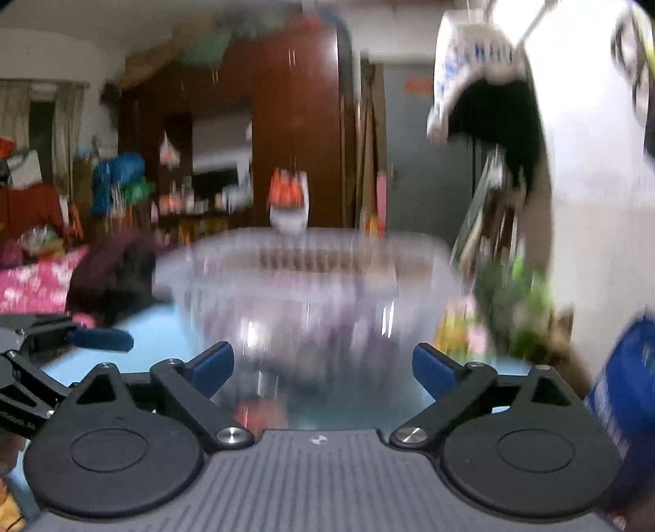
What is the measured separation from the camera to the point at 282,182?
2.352m

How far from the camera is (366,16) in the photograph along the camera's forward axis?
86.26 inches

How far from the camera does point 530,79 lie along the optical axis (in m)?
0.844

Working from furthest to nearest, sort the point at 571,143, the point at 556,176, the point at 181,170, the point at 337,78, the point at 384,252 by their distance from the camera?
the point at 181,170
the point at 337,78
the point at 556,176
the point at 571,143
the point at 384,252

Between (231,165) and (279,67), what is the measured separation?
1116 mm

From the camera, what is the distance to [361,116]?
96.14 inches

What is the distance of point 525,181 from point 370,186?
1629 mm

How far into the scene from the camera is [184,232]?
269.8 centimetres

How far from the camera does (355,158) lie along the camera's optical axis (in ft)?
8.113

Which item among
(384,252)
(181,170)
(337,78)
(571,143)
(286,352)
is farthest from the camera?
(181,170)

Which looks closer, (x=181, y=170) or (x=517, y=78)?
(x=517, y=78)

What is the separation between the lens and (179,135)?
282.3 cm

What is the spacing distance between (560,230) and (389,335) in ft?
3.205

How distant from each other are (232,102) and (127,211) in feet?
4.866

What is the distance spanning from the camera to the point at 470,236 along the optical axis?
5.313ft

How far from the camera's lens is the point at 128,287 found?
882 millimetres

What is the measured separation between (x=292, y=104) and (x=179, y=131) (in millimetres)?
1480

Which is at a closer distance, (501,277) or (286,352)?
(286,352)

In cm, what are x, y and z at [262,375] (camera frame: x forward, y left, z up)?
(26.6, 5.7, -9.0)

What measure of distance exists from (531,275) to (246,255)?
25.17 inches

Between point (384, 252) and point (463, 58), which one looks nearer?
point (384, 252)

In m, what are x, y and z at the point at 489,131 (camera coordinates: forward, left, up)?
(0.932, -0.612, 0.539)

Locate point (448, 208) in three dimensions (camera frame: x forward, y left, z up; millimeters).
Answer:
(2409, -1047, 580)
